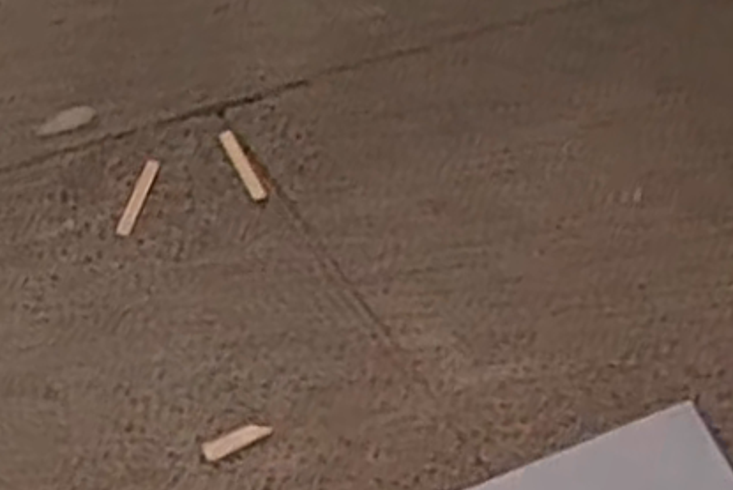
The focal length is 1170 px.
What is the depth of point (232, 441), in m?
0.576
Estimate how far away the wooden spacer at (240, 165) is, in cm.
67.0
